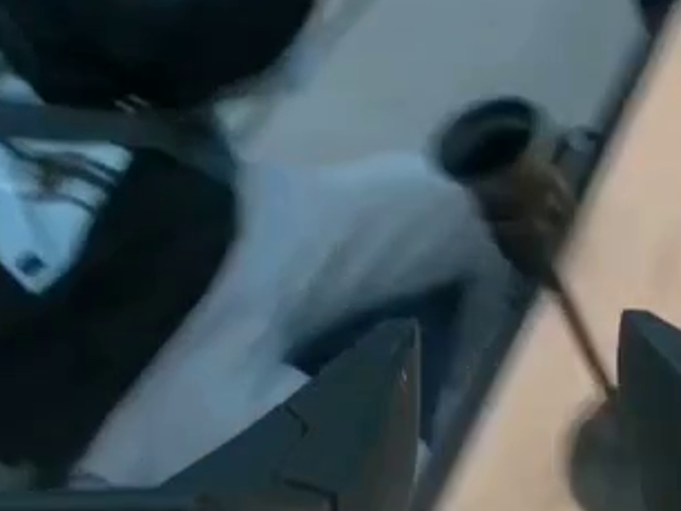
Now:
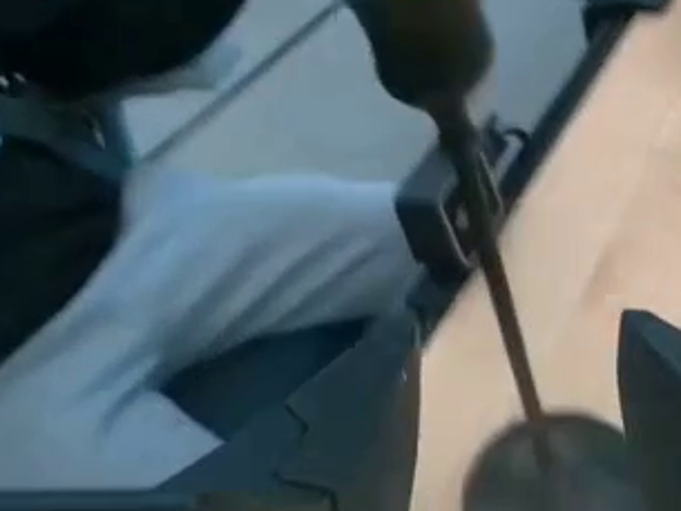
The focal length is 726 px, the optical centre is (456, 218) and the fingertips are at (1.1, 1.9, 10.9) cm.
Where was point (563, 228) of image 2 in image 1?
[629, 221]
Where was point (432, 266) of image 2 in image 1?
[516, 263]
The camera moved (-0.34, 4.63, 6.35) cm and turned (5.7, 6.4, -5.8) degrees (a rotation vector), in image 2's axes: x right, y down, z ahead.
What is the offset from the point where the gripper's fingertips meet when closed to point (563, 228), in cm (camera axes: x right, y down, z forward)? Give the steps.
Match in image 1: (629, 221)
Lens distortion: small
Without the rotation = (629, 221) rotated by (-5.7, -6.4, 5.8) degrees = (541, 306)
Shift in y = 306 − 228 = 78 px
Pixels from centre = 306 − 218 = 88 px
Depth = (focal length × move down − pixels from centre × move ahead) / shift = (726 × 4.63 − 88 × 6.35) / 78 = (3361.38 − 558.8) / 78 = 2802.58 / 78 = 35.9 cm
Right of the camera = (x − centre x) × depth / focal length = (563 − 456) × 35.9 / 726 = 5.3 cm
Down from the camera = (y − centre y) × depth / focal length = (228 − 218) × 35.9 / 726 = 0.5 cm
From the fingertips = (right, down, depth) − fingertips = (5.3, 0.5, 35.9) − (1.1, 1.9, 10.9) = (4.2, -1.4, 25.0) cm
If I closed now, would that point be between the fingertips? no
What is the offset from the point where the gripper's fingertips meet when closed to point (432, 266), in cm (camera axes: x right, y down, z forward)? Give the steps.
Match in image 1: (516, 263)
Lens distortion: small
Without the rotation = (516, 263) rotated by (-5.7, -6.4, 5.8) degrees = (426, 338)
Shift in y = 338 − 266 = 72 px
Pixels from centre = 338 − 218 = 120 px
Depth = (focal length × move down − pixels from centre × move ahead) / shift = (726 × 4.63 − 120 × 6.35) / 72 = (3361.38 − 762) / 72 = 2599.38 / 72 = 36.1 cm
Right of the camera = (x − centre x) × depth / focal length = (432 − 456) × 36.1 / 726 = -1.2 cm
Down from the camera = (y − centre y) × depth / focal length = (266 − 218) × 36.1 / 726 = 2.4 cm
From the fingertips = (right, down, depth) − fingertips = (-1.2, 2.4, 36.1) − (1.1, 1.9, 10.9) = (-2.3, 0.5, 25.2) cm
If I closed now, would that point be between the fingertips? no
